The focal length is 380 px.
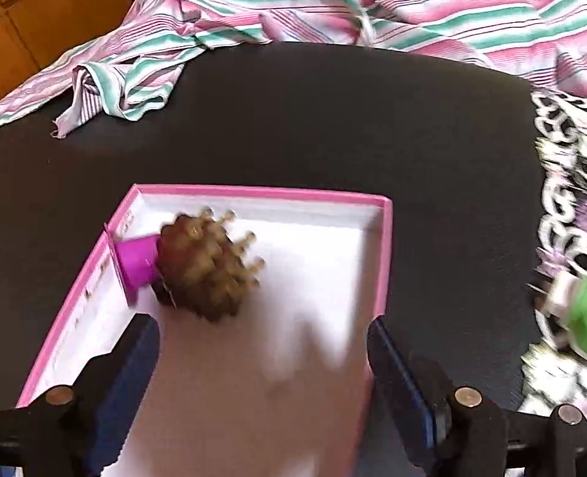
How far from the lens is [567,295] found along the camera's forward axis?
0.169 metres

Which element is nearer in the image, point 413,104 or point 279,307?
point 279,307

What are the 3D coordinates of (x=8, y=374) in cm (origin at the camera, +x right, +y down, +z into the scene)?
(-22.1, 11.2, 22.2)

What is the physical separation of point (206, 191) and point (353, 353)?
143 millimetres

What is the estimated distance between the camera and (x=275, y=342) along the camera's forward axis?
0.685 ft

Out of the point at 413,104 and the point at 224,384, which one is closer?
the point at 224,384

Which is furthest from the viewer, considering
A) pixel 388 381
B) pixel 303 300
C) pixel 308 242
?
pixel 308 242

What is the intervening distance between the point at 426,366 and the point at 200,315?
0.166m

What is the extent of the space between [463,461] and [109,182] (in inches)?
13.75

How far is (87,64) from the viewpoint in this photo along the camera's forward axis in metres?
0.357

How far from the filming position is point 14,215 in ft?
1.087

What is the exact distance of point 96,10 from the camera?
31.04 inches

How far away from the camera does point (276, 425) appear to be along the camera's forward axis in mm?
181

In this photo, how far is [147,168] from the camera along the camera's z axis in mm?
323

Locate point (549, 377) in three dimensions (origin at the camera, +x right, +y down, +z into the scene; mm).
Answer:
(144, 78, 165)

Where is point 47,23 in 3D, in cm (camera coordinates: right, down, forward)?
(-59.2, -52.4, 66.5)

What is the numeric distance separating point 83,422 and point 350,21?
0.486m

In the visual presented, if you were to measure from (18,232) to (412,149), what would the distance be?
380 millimetres

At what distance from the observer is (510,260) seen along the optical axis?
20.9 cm

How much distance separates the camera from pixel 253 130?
1.064 ft

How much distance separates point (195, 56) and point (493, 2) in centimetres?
42.9

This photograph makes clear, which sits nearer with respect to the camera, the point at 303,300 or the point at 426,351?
the point at 426,351

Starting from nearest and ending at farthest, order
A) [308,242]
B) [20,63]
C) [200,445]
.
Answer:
[200,445]
[308,242]
[20,63]
